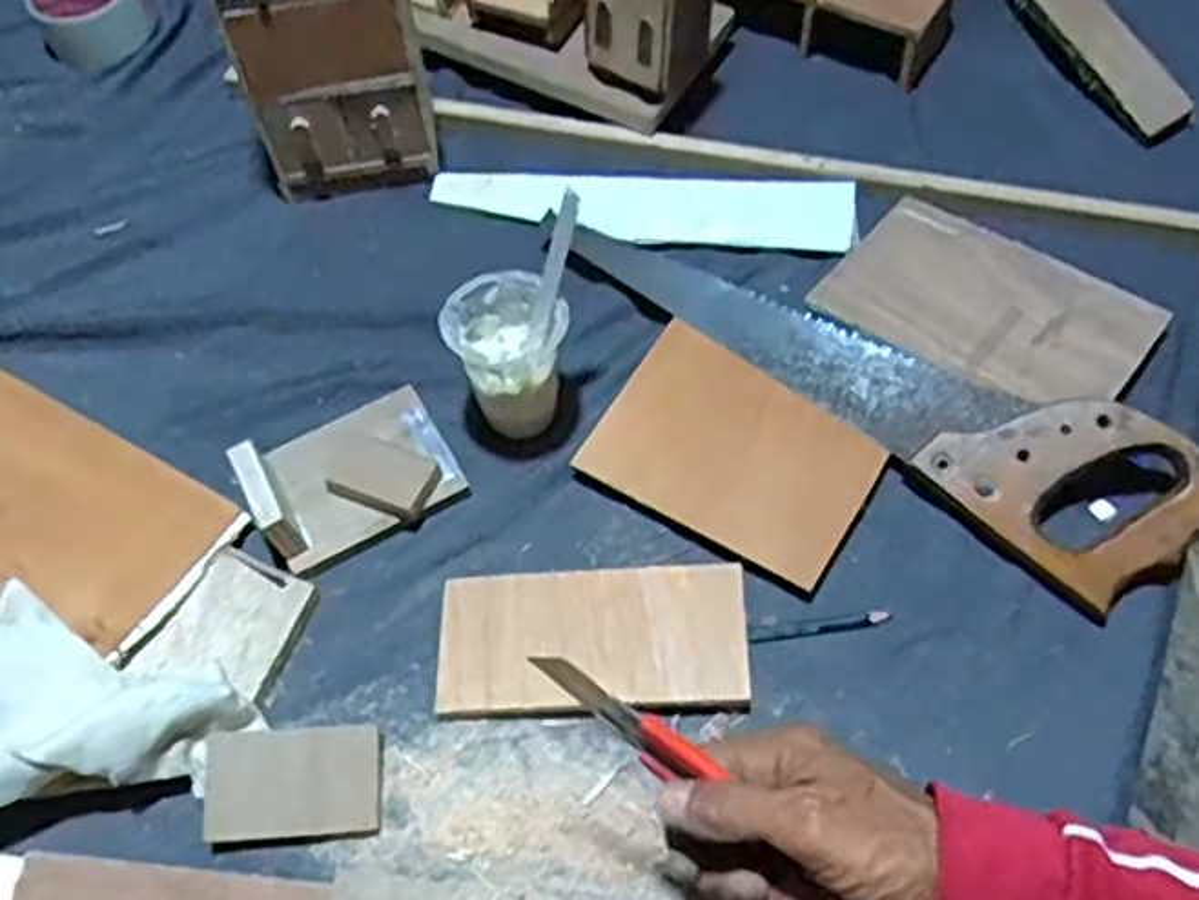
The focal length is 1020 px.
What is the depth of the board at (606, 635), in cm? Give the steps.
Opposite edges: (438, 647), (748, 635)
Physical size ~ 17.2 cm
Size in the image = sqrt((748 - 438)**2 + (647 - 635)**2) = 310 px
Distance from the camera = focal length * physical size / size in the image = 1020 * 17.2 / 310 = 56.6 cm
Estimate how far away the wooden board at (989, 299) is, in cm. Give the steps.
Opposite edges: (851, 248), (1135, 371)
Physical size ~ 20.3 cm
Size in the image = sqrt((1135 - 851)**2 + (371 - 248)**2) = 309 px
Distance from the camera = focal length * physical size / size in the image = 1020 * 20.3 / 309 = 67.0 cm
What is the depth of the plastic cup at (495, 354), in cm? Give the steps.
Opposite edges: (511, 270), (512, 439)
Physical size ~ 10.4 cm
Size in the image = sqrt((512 - 511)**2 + (439 - 270)**2) = 169 px
Distance from the camera = focal length * physical size / size in the image = 1020 * 10.4 / 169 = 62.8 cm
